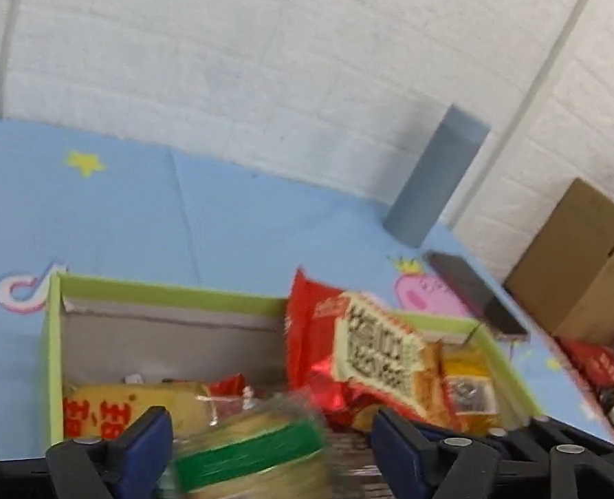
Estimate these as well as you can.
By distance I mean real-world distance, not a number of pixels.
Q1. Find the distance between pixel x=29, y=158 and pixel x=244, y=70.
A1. 25.5 centimeters

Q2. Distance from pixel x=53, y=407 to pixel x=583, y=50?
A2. 82.8 centimeters

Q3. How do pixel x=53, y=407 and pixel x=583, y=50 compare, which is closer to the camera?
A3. Pixel x=53, y=407

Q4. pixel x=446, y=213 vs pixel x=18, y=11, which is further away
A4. Pixel x=446, y=213

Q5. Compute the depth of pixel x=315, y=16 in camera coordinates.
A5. 54.6 centimeters

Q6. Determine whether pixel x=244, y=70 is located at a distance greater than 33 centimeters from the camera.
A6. Yes

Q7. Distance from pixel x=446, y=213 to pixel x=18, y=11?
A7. 65.8 centimeters

